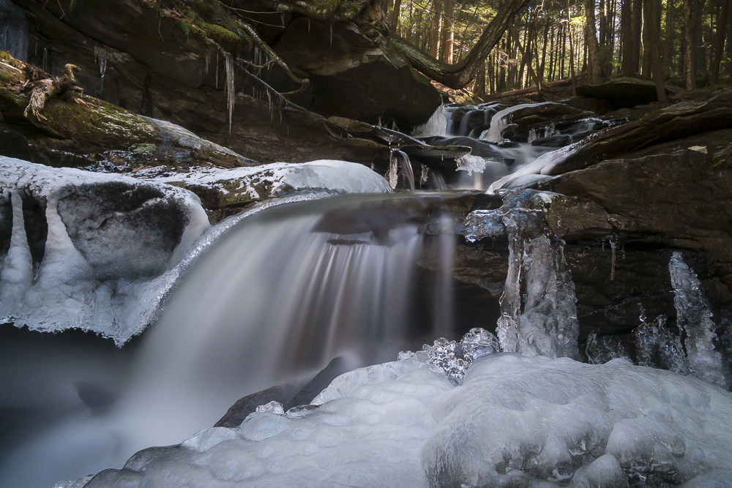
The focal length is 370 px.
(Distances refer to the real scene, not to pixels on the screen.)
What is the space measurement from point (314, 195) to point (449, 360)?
2744 mm

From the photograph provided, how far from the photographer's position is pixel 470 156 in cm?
783

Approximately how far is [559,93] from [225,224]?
15.2m

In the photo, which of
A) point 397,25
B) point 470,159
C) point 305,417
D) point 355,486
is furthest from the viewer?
point 397,25

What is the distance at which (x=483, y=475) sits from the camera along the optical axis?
1387 mm

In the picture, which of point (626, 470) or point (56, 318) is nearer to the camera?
point (626, 470)

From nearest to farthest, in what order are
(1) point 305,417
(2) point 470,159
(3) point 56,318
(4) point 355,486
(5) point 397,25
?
(4) point 355,486 → (1) point 305,417 → (3) point 56,318 → (2) point 470,159 → (5) point 397,25

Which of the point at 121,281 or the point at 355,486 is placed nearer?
the point at 355,486

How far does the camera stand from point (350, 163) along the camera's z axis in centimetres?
581

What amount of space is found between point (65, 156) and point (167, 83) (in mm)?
3284

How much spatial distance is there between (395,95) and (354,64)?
1.38 meters

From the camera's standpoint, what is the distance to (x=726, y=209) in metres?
3.15

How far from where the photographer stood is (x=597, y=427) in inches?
63.1

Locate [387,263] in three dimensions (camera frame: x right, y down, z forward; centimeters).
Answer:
(20, 18, 344)

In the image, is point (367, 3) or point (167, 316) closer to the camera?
point (167, 316)

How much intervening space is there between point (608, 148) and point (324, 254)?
3686 mm

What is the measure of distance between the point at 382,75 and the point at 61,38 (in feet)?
19.3

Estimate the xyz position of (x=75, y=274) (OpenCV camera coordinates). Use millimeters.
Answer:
(-2319, 246, 2959)

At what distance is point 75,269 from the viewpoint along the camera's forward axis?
9.73ft

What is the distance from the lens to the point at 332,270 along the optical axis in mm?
3459

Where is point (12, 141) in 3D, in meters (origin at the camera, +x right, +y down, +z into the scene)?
(-3.49, -1.01, 3.66)

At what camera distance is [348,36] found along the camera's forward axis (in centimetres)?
790

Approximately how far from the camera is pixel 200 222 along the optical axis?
370cm
